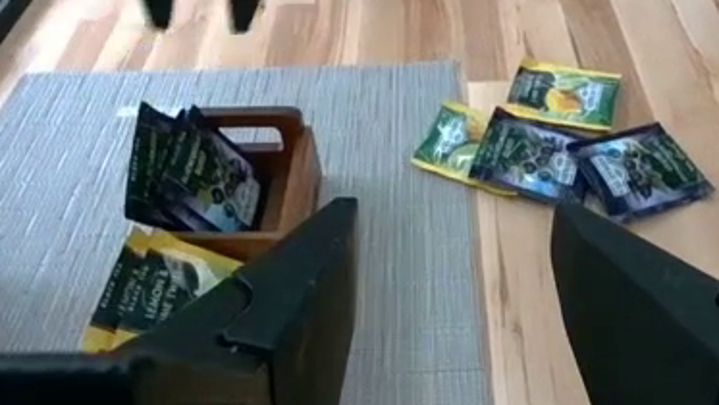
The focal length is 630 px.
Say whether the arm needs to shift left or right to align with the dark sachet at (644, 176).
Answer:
right
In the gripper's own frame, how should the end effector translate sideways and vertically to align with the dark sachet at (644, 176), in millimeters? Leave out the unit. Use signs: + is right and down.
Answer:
[142, 116]
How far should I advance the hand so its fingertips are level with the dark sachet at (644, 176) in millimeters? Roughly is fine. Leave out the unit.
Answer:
276
